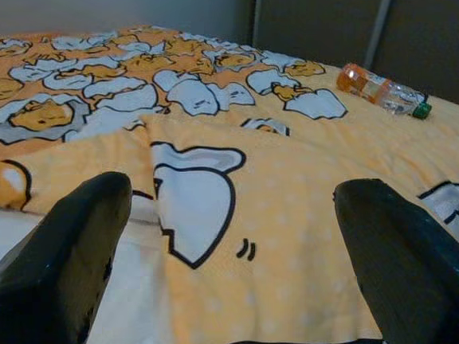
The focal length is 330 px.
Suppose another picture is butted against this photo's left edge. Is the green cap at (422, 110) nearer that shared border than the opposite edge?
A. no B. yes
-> A
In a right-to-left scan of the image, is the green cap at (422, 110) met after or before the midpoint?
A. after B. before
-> B
